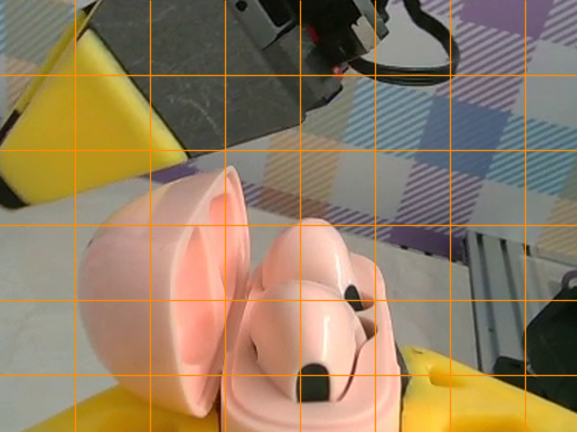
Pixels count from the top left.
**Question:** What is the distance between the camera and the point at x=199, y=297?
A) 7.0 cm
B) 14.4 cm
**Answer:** A) 7.0 cm

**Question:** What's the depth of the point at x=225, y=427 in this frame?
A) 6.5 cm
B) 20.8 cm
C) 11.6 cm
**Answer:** A) 6.5 cm

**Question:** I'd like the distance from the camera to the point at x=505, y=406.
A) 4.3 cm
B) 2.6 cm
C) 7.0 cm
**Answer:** C) 7.0 cm

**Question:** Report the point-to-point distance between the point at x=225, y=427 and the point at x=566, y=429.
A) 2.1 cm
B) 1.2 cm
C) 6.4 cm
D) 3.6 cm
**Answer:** D) 3.6 cm

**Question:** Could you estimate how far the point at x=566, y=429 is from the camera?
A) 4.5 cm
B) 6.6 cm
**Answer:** B) 6.6 cm

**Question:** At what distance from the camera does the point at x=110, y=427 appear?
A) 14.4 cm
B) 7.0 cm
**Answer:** B) 7.0 cm

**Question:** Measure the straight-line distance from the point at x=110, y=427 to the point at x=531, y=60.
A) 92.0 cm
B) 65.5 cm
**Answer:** B) 65.5 cm

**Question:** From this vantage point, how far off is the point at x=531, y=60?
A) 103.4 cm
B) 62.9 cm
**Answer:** B) 62.9 cm

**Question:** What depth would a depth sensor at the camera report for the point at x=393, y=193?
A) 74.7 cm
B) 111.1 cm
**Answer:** A) 74.7 cm

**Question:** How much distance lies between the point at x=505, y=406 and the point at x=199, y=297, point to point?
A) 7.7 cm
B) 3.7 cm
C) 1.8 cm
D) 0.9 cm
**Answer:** B) 3.7 cm

